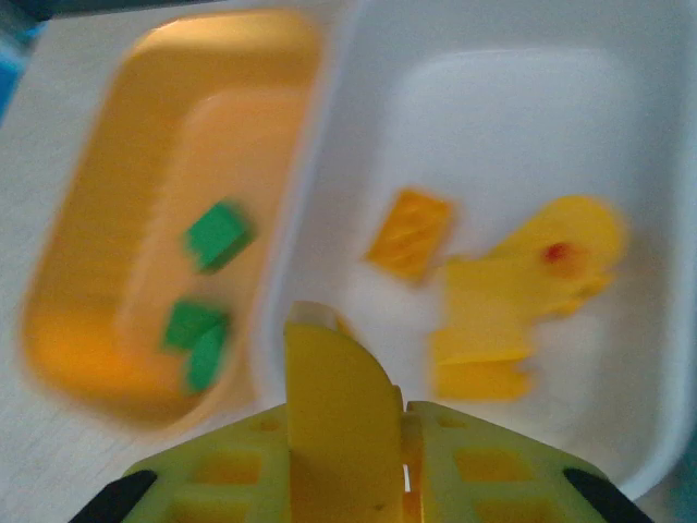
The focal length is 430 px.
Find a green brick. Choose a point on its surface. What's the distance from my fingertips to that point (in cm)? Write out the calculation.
Where the fingertips would meet: pixel (356, 424), depth ≈ 9.3 cm
Green brick: pixel (216, 239), depth ≈ 27.4 cm
Forward = object depth - fingertip depth = 27.4 - 9.3 = 18.1 cm
Right of the fingertips ≈ -8.8 cm
Down from the fingertips ≈ -5.2 cm
Straight-line distance = √(forward² + right² + down²) = √(18.1² + (-8.8)² + (-5.2)²) = 20.8 cm
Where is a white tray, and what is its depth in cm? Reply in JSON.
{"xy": [506, 106], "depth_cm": 24.0}
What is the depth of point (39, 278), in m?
0.259
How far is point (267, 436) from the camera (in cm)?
7.4
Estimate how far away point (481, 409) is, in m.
0.207
